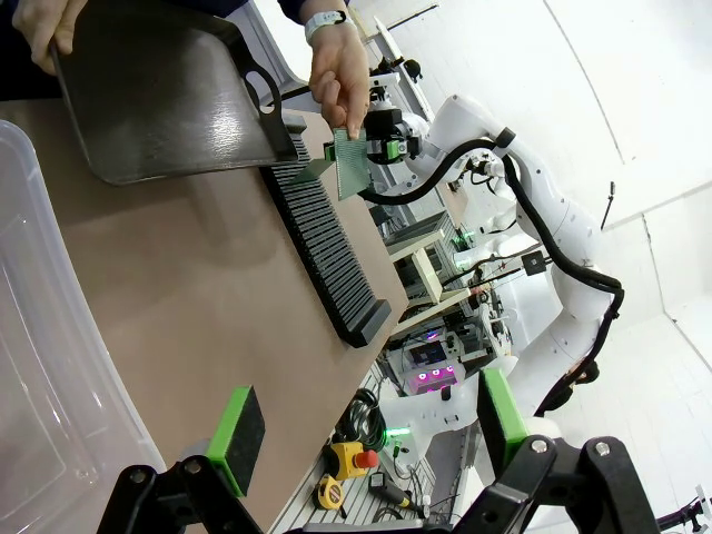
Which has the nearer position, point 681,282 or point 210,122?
point 210,122

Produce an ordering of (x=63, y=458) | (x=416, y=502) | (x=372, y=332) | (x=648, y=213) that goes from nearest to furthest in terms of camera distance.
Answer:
(x=63, y=458) → (x=372, y=332) → (x=416, y=502) → (x=648, y=213)

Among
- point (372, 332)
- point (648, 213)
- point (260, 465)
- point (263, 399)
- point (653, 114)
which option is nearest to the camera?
point (260, 465)

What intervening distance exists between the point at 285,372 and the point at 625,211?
393.6cm

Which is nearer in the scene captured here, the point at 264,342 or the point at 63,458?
the point at 63,458

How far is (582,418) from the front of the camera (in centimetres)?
280.4

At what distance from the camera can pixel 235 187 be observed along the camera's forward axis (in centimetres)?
62.9

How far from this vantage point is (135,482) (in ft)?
0.283

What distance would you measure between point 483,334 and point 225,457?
2.771 metres

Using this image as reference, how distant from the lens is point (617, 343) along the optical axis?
3468 mm

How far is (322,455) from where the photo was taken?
2.529ft

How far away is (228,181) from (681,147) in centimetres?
424.1

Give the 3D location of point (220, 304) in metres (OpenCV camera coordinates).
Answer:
(-0.180, 0.042, 0.518)

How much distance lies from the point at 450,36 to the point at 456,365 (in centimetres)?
294.0

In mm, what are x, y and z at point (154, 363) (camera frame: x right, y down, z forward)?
(-218, 98, 393)

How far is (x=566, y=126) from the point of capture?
324.5 centimetres

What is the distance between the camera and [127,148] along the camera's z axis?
393 millimetres

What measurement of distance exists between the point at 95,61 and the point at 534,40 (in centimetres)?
384.3

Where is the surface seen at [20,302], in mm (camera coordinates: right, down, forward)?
(-303, 26, 274)

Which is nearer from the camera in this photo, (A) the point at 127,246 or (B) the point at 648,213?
(A) the point at 127,246

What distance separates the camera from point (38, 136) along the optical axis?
326 mm

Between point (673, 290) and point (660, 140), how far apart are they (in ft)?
5.171

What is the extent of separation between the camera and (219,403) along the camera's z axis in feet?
1.488
